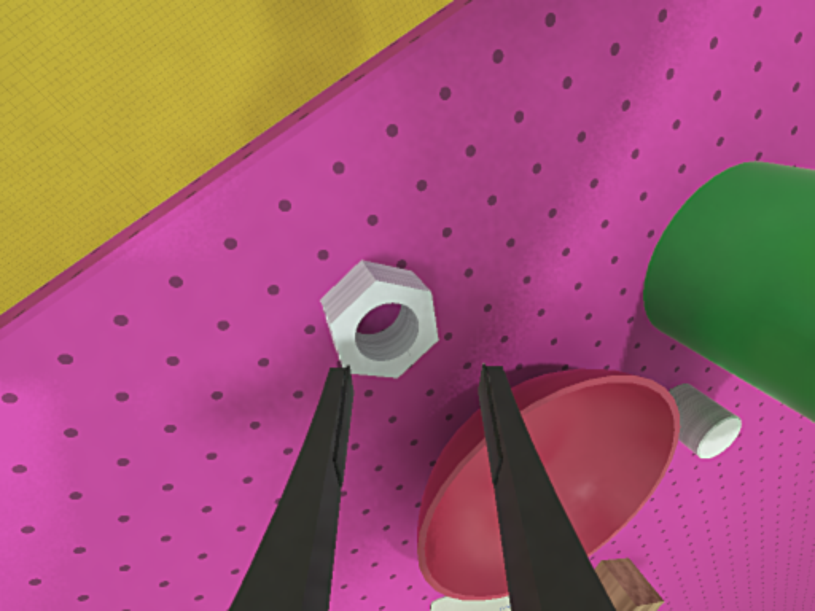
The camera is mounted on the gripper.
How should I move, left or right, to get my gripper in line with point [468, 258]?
right
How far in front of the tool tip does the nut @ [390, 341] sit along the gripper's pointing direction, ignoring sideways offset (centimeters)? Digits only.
2.4
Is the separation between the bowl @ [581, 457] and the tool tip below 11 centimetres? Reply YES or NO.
NO
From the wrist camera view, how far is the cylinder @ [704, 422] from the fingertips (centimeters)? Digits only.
17.9
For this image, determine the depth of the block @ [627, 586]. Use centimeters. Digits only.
29.2
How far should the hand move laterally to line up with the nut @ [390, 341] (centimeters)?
left by 0.8
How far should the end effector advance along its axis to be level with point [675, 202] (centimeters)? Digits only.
8.0
